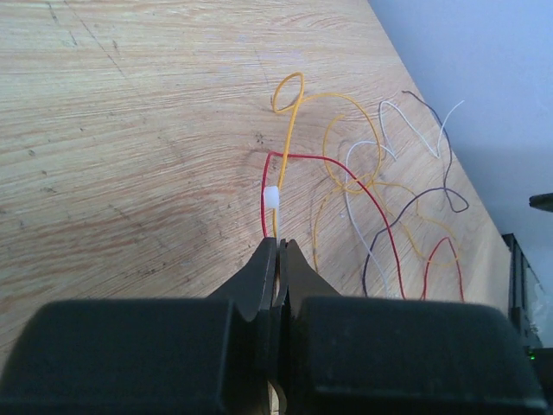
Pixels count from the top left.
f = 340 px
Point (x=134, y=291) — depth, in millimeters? 143
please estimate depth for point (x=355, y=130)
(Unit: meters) 0.349
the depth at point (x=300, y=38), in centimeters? 34.0
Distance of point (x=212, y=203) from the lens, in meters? 0.189
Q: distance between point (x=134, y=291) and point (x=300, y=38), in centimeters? 29.8
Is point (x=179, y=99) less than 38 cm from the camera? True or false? True.
